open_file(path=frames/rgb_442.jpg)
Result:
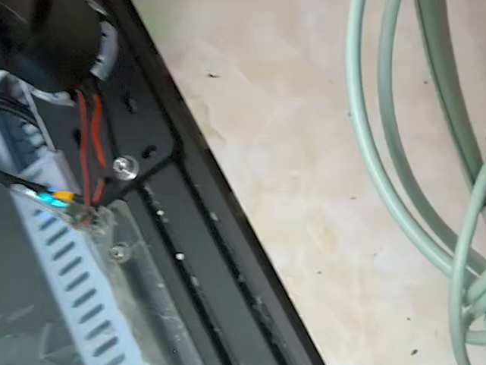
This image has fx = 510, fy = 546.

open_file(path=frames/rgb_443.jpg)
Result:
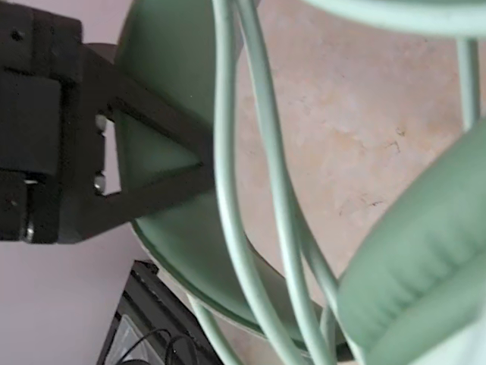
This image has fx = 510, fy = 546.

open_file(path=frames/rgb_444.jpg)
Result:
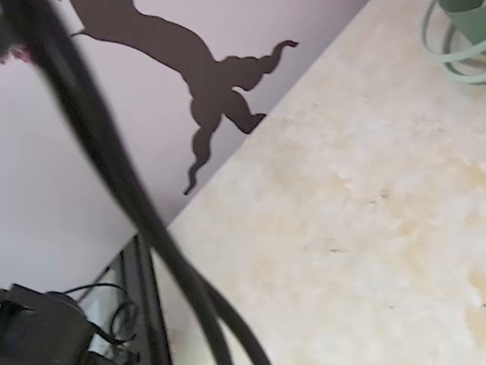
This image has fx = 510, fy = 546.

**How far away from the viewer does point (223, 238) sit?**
Its depth is about 56.0 cm.

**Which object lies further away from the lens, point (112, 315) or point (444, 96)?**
Point (112, 315) is the farther one.

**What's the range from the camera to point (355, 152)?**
Looks like 47.2 cm.

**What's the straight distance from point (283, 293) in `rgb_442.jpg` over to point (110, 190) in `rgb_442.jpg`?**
Approximately 12.6 cm.

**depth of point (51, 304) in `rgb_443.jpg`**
Somewhere near 67.5 cm.

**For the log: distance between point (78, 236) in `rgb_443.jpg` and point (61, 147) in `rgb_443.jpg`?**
approx 3.3 cm

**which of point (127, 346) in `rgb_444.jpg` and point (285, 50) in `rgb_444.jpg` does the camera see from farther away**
I think point (285, 50) in `rgb_444.jpg`.

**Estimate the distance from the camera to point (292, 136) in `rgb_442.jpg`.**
Approximately 31.9 cm.

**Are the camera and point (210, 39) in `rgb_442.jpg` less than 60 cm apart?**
Yes

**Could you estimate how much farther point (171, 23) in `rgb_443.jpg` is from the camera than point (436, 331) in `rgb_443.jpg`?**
Around 13.2 cm deeper.

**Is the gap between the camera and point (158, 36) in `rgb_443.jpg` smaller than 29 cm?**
Yes

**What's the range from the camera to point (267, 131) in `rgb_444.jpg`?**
The depth is 63.7 cm.

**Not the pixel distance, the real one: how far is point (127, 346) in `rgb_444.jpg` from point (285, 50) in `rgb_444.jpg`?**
I'd say 41.6 cm.

